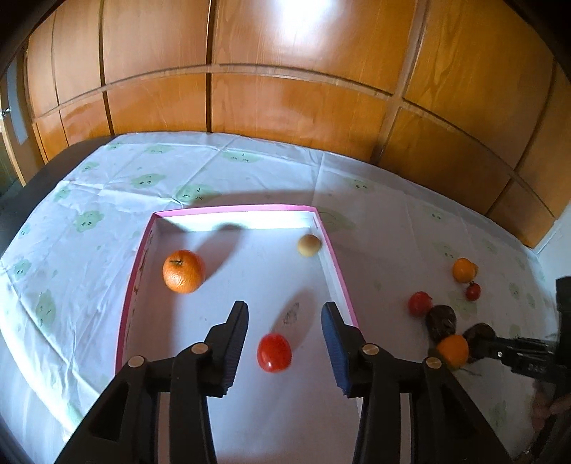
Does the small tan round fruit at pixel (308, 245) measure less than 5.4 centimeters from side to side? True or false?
True

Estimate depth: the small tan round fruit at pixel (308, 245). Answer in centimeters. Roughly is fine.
Depth: 22 centimeters.

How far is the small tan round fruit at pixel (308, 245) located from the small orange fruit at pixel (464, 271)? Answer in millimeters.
roughly 237 millimeters

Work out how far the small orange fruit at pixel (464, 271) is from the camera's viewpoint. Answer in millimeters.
234 millimeters or so.

